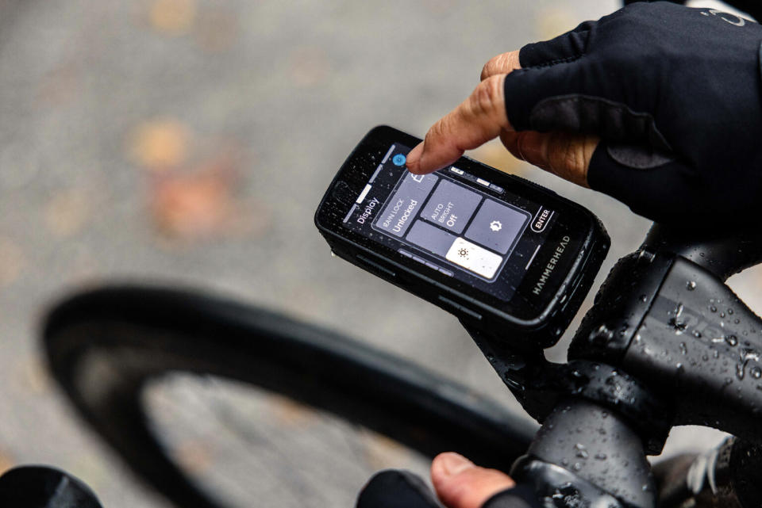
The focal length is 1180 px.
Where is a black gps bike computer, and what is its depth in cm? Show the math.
Pixel: (465, 238)
Endpoints: (332, 185), (589, 288)
Size in pixels = sqrt((589 - 332)^2 + (288 - 185)^2) = 277 px
Physical size: about 9.6 cm
Depth = focal length * physical size / size in pixels = 1180 * 9.6 / 277 = 40.9 cm
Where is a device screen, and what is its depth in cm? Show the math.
Pixel: (454, 223)
Endpoints: (360, 192), (554, 263)
Size in pixels = sqrt((554 - 360)^2 + (263 - 192)^2) = 207 px
Physical size: about 7.2 cm
Depth = focal length * physical size / size in pixels = 1180 * 7.2 / 207 = 41.0 cm
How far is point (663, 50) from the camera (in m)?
0.382
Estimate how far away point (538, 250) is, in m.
0.405
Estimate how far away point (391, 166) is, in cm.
42.9
